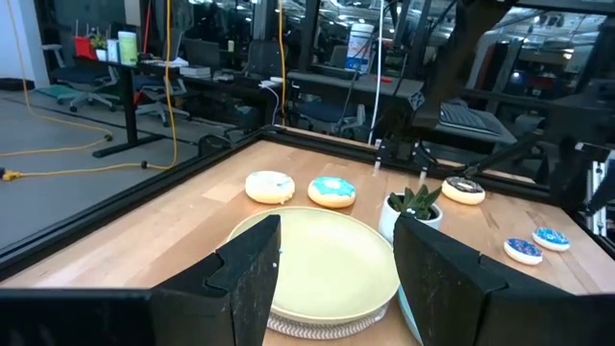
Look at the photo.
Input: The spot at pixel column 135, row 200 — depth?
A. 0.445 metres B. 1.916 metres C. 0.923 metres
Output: A. 0.445 metres
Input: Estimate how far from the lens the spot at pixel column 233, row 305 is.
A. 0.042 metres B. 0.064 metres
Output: B. 0.064 metres
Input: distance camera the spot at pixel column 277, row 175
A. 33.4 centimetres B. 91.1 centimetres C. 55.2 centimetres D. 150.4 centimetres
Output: C. 55.2 centimetres
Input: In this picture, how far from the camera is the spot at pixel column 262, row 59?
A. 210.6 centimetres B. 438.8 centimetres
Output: A. 210.6 centimetres
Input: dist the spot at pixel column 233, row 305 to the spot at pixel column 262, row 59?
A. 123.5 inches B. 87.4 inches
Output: B. 87.4 inches
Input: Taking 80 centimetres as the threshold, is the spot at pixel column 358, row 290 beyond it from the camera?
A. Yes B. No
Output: B. No
